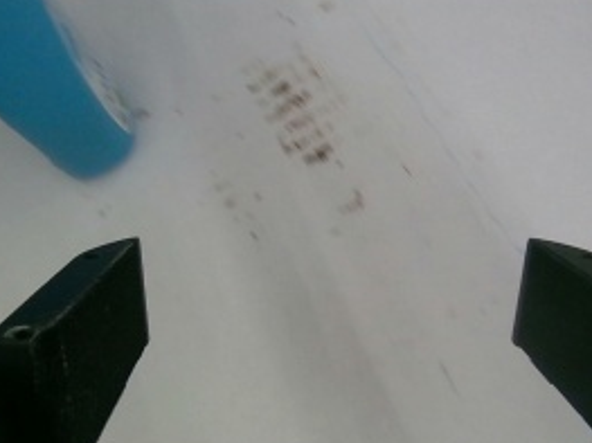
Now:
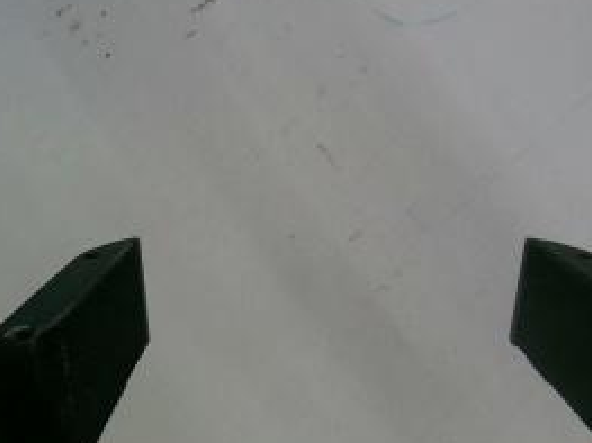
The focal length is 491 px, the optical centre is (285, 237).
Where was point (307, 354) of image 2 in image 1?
out of view
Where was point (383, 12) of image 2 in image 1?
[520, 245]
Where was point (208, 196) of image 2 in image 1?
[325, 391]
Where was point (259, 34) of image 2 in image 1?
[399, 243]
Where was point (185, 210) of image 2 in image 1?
[300, 400]
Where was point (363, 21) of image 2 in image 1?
[500, 249]
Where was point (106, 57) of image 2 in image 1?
[253, 236]
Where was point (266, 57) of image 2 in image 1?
[403, 266]
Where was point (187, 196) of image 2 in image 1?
[305, 387]
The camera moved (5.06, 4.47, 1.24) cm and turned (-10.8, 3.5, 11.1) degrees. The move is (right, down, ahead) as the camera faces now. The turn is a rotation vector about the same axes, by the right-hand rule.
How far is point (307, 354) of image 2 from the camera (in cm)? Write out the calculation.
Same point in image 1: out of view, so can't triangulate
Depth by eye ≈ 22.7 cm
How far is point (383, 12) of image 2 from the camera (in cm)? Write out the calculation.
Same point in image 1: (520, 245)
Lens distortion: small
Corrected for the turn = (520, 245) rotated by (10.8, -3.5, -11.1) degrees = (477, 110)
Parallax in y = 110 - 12 = 98 px
Pixels from centre = 110 - 237 = -127 px
Depth = (focal length * move down - pixels from centre * move ahead) / parallax = (491 * 4.47 - (-127) * 1.24) / 98 = (2194.77 - (-157.48)) / 98 = 2352.25 / 98 = 24.0 cm
